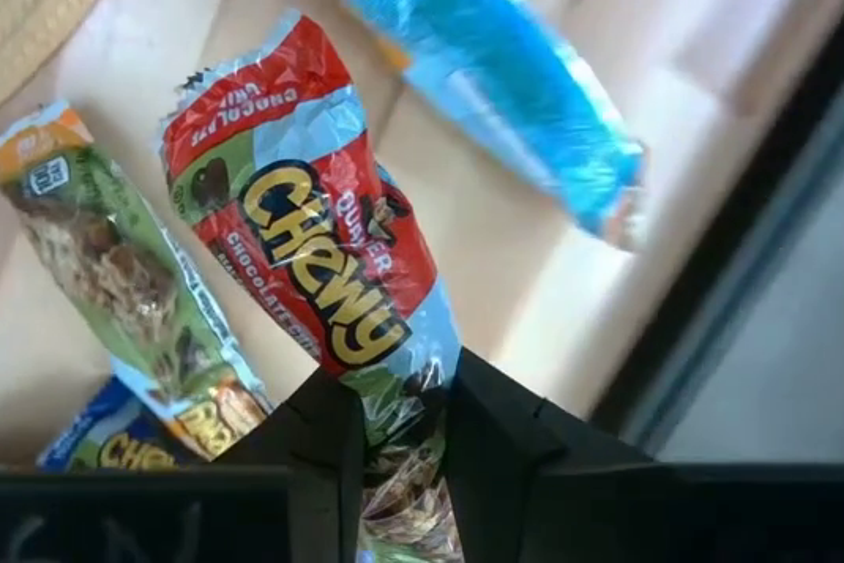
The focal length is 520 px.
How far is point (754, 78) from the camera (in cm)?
17.6
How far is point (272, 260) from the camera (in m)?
0.076
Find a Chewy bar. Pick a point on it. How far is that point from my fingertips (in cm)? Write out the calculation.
Where the fingertips would meet: pixel (409, 363), depth ≈ 10.9 cm
Chewy bar: pixel (112, 256), depth ≈ 12.9 cm
Forward = object depth - fingertip depth = 12.9 - 10.9 = 2.0 cm
Right of the fingertips ≈ -7.2 cm
Down from the fingertips ≈ -2.3 cm
Total distance = √(forward² + right² + down²) = √(2.0² + (-7.2)² + (-2.3)²) = 7.8 cm
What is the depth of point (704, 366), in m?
0.191
